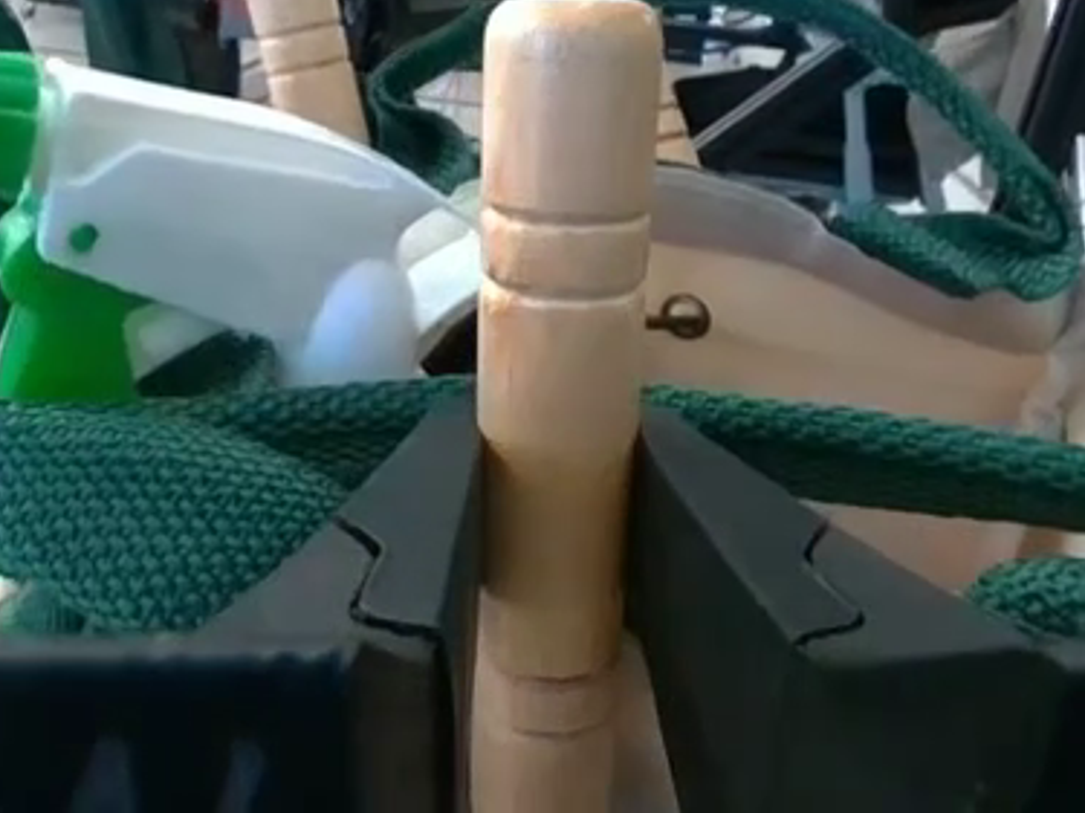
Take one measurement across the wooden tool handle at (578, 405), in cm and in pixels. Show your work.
Real size ~ 1.7 cm
Edges: (478, 405), (640, 405)
Size in the image = 640 - 478 = 162 px
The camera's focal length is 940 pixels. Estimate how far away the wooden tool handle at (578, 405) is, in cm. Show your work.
Distance from the camera = focal length * real size / size in the image = 940 * 1.7 / 162 = 9.9 cm
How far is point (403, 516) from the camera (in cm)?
7.7
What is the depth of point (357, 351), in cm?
13.2
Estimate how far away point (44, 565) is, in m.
0.108
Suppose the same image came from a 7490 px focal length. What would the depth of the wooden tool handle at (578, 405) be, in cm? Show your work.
Distance from the camera = focal length * real size / size in the image = 7490 * 1.7 / 162 = 78.6 cm
